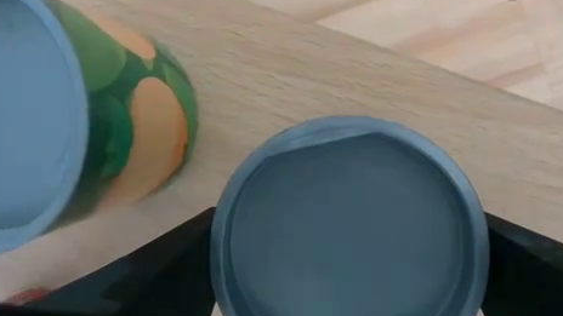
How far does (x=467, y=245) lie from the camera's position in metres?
0.090

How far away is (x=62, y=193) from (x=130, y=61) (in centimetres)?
4.1

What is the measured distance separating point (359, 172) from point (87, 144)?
6.2 centimetres

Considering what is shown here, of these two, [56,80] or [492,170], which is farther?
[492,170]

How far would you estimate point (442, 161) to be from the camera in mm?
89

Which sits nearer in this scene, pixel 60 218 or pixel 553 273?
pixel 553 273

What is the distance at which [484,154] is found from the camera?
0.129 meters

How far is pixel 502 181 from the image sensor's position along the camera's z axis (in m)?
0.128

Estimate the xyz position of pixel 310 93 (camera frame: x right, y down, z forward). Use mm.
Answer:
(10, -23, 141)

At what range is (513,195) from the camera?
0.419 feet

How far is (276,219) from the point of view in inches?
3.92

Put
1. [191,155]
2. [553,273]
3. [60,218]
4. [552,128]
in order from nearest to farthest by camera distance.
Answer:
[553,273]
[60,218]
[552,128]
[191,155]

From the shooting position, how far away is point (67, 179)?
3.54 inches

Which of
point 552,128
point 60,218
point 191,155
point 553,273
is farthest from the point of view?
point 191,155

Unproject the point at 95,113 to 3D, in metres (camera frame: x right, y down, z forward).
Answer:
(-0.041, -0.010, 0.091)

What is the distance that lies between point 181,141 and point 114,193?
36 mm

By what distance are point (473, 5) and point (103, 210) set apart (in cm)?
16.6

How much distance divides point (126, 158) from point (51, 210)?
21 mm

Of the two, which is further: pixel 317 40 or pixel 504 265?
pixel 317 40

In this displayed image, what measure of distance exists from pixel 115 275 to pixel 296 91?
0.302 feet

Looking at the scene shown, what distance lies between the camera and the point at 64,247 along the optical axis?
0.543ft

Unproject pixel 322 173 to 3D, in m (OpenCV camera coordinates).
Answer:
(0.010, 0.004, 0.097)

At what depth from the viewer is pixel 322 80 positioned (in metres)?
0.140
